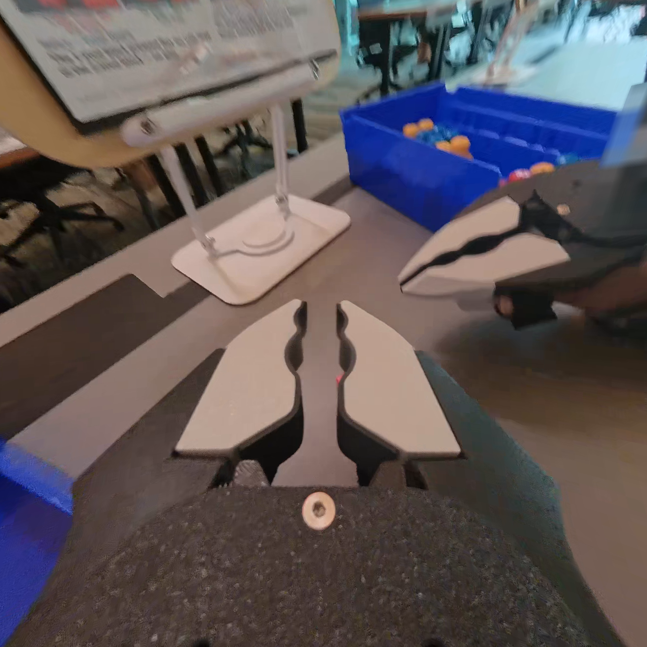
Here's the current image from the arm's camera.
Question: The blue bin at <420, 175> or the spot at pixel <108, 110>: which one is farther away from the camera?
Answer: blue bin at <420, 175>

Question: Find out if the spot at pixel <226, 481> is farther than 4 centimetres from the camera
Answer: yep

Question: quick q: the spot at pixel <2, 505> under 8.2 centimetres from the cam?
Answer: nope

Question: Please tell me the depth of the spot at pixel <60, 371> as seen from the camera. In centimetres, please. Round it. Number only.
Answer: 28

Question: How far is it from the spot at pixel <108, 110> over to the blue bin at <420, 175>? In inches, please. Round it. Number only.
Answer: 12

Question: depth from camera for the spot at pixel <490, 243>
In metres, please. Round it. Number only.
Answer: 0.19

